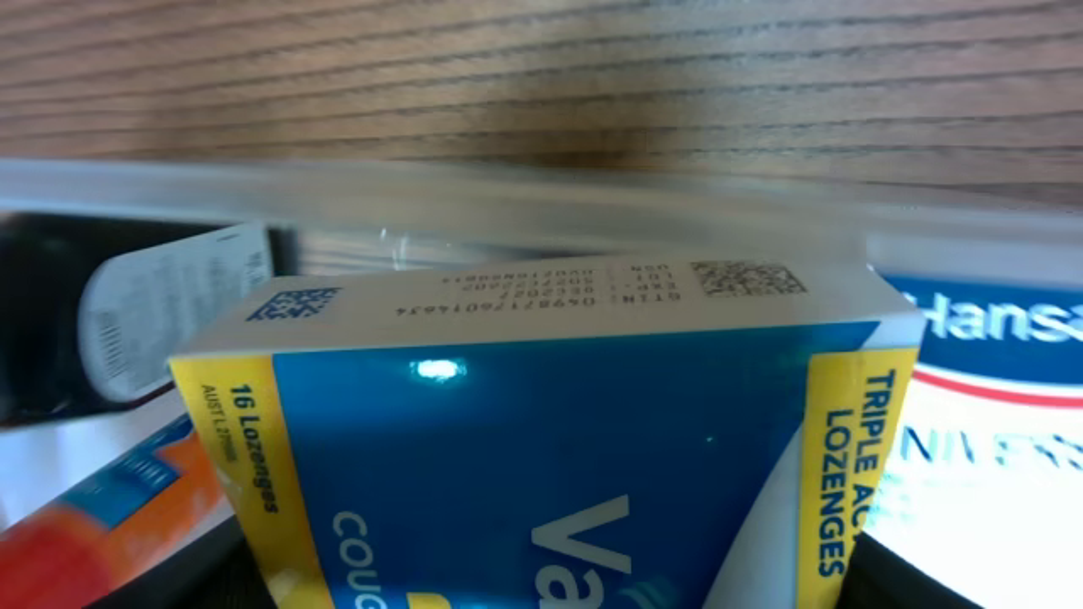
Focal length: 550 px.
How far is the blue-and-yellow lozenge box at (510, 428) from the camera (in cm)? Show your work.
Real size ≈ 7.5 cm
Edge pixels: (197, 428), (896, 428)
Apparent size = 896 − 197 = 699 px
Distance from the camera = focal length × real size ÷ apparent size = 550 × 7.5 ÷ 699 = 5.9 cm
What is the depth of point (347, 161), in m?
0.16
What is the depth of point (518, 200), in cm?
15.2
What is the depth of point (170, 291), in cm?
13.0
